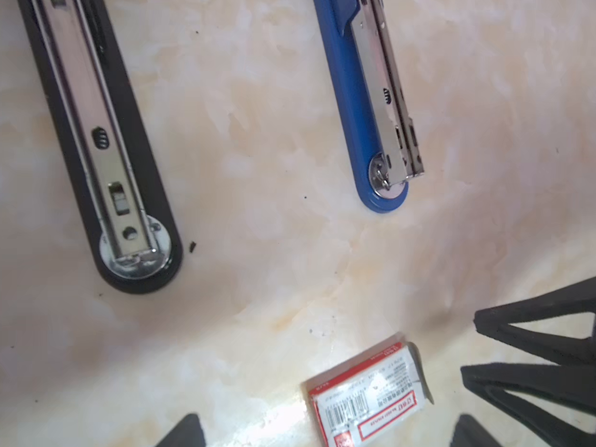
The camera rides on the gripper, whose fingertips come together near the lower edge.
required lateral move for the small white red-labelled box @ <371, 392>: Right.
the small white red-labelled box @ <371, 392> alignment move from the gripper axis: 2.9 centimetres right; 7.2 centimetres down.
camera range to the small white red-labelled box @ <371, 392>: 19.4 centimetres.
